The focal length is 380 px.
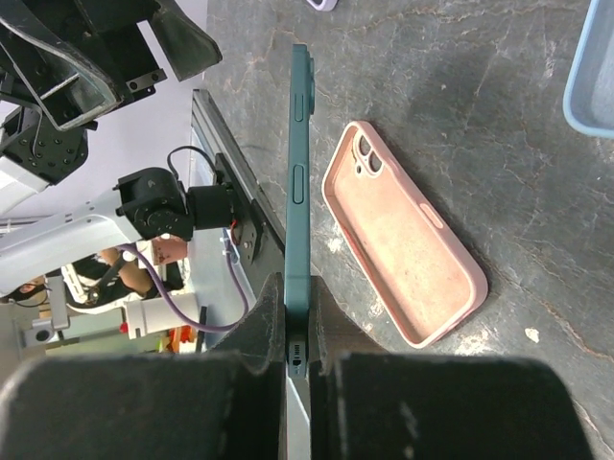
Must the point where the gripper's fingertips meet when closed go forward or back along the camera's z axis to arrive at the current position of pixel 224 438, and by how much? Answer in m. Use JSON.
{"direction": "back", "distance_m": 0.116}

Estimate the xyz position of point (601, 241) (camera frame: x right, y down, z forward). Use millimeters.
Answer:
(118, 4, 148)

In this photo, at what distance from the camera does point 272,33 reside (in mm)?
392

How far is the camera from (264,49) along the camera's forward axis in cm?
41.4

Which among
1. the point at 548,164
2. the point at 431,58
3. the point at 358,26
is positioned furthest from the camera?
the point at 358,26

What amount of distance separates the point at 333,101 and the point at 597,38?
192 millimetres

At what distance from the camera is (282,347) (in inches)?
3.18

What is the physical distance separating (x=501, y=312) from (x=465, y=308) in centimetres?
1.7

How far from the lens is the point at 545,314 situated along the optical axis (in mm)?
171

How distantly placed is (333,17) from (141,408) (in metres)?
0.32

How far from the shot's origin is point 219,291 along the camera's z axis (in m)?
0.72

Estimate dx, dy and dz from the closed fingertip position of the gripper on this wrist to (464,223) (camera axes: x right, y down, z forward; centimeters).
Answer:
(8.9, -2.5, 5.6)

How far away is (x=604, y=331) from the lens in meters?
0.15

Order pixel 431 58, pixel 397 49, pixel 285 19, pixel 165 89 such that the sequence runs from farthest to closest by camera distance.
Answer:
pixel 165 89 > pixel 285 19 > pixel 397 49 > pixel 431 58

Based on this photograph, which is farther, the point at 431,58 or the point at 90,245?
the point at 90,245

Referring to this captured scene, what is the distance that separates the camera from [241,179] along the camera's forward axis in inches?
21.06

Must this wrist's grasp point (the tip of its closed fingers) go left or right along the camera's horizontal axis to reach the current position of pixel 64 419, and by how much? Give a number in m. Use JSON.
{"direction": "left", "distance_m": 0.018}

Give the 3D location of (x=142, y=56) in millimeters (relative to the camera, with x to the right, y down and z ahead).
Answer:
(-133, -143, 304)

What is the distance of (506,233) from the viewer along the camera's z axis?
0.603 feet

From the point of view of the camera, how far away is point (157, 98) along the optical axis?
72.2cm

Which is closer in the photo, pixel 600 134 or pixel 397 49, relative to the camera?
pixel 600 134

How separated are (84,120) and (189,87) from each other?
0.53 metres

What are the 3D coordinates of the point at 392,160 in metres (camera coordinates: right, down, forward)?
(0.056, -0.045, 0.240)

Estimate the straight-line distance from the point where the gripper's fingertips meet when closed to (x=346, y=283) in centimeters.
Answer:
17.6

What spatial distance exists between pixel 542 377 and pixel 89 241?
1.683 ft

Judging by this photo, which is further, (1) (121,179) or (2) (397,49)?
(1) (121,179)

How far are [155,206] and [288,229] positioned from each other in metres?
0.39
